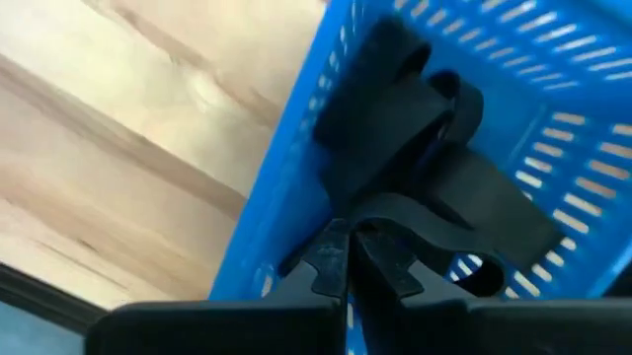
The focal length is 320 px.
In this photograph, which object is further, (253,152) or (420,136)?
(253,152)

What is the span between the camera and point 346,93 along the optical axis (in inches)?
4.55

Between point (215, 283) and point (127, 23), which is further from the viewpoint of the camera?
point (127, 23)

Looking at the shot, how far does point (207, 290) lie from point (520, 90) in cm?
17.3

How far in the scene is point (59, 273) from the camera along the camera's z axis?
0.515 feet

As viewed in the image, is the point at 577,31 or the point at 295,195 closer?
the point at 577,31

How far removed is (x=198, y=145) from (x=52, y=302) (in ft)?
0.379

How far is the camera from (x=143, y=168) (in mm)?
142

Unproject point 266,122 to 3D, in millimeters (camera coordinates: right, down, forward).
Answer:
(-24, -24, 138)

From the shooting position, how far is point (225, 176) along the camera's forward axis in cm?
14.5

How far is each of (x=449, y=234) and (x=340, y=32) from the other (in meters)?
0.071

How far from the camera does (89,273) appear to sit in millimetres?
158

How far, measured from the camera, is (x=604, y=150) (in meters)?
0.111

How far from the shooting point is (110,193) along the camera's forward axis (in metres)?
0.146

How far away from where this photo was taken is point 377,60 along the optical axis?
0.371 ft

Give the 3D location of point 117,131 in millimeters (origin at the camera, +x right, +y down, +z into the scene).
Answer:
(-88, -20, 137)

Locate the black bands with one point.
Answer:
(434, 148)
